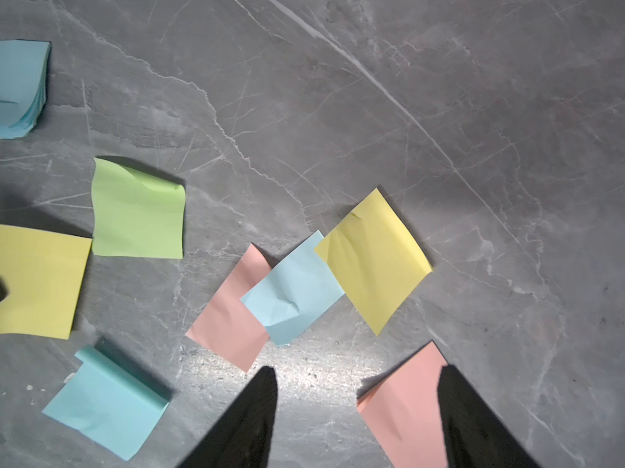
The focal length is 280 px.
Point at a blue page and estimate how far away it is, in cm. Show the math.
Position in the image: (300, 290)
Edges: (277, 264), (321, 314)
Span in pixels = sqrt((321 - 277)**2 + (314 - 264)**2) = 67 px
Physical span ~ 5.1 cm
Distance = focal length * physical span / span in pixels = 280 * 5.1 / 67 = 21.3 cm
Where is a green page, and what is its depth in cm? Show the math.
Position in the image: (137, 202)
Edges: (93, 206), (183, 210)
Span in pixels = sqrt((183 - 93)**2 + (210 - 206)**2) = 90 px
Physical span ~ 7.5 cm
Distance = focal length * physical span / span in pixels = 280 * 7.5 / 90 = 23.3 cm
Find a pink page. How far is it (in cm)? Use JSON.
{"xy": [225, 328], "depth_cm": 20.7}
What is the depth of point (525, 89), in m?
0.222
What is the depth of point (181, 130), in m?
0.227
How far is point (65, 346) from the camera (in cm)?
22.9
